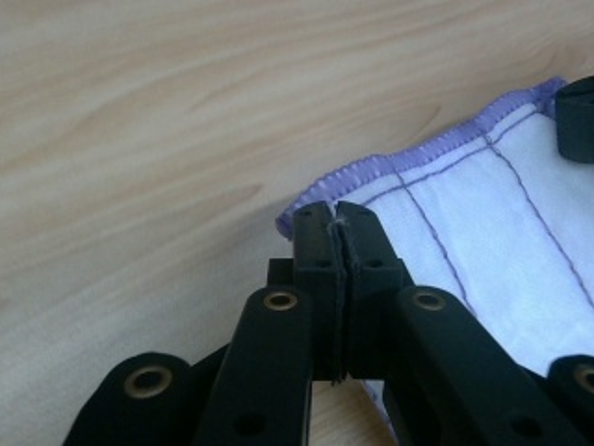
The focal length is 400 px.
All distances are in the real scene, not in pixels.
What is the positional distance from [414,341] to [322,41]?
17.8cm

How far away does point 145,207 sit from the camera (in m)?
0.15

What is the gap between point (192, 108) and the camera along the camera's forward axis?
171 mm

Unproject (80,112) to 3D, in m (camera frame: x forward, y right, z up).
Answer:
(0.162, -0.088, 0.045)

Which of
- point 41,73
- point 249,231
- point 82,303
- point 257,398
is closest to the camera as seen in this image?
point 257,398

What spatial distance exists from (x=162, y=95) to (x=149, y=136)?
0.074 ft

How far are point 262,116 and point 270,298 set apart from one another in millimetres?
118

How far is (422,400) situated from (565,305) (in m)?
0.10

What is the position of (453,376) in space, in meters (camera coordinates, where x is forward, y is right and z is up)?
(0.055, 0.021, -0.021)

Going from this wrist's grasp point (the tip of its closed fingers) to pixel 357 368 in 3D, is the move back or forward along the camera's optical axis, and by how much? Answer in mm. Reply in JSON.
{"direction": "back", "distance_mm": 32}

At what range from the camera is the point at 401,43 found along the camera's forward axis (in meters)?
0.21

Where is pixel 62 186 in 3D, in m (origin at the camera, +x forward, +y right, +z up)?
(0.146, -0.086, 0.013)

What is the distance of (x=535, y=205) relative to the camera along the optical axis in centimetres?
15.8

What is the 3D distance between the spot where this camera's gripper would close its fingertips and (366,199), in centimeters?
2.6

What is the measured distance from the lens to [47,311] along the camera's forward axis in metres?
0.12

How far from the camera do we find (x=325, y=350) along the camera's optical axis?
0.08 meters

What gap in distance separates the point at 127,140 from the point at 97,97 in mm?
26

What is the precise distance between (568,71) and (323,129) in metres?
0.15

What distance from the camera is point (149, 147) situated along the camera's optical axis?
0.16 meters

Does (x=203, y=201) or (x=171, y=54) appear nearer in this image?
(x=203, y=201)

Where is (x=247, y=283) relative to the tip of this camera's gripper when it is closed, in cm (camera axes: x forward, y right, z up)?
(2.5, -2.6, -1.3)

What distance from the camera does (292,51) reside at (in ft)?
0.65

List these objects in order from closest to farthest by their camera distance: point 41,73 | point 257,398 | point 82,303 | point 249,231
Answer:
point 257,398
point 82,303
point 249,231
point 41,73

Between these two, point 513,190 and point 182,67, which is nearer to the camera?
point 513,190

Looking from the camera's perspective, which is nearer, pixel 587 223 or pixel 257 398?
pixel 257 398

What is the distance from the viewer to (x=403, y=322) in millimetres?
68

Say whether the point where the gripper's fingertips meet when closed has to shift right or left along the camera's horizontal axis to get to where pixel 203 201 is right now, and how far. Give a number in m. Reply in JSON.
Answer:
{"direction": "left", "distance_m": 0.044}
